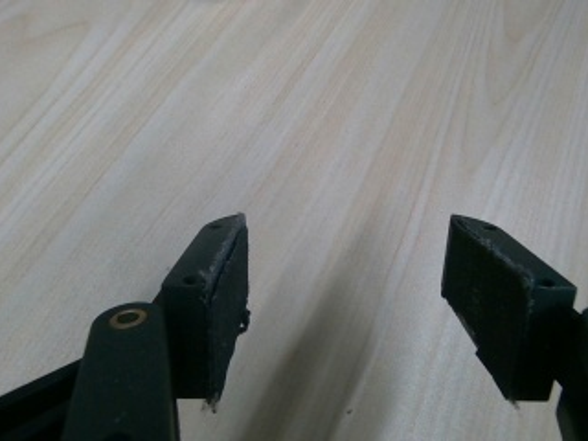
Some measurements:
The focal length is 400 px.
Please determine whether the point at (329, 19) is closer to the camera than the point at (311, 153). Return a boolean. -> False
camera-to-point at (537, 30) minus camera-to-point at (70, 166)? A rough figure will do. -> 51 mm
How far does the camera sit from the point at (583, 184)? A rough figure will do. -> 160 mm
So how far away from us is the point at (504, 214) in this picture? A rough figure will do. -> 151 mm
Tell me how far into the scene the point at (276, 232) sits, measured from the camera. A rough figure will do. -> 140 mm
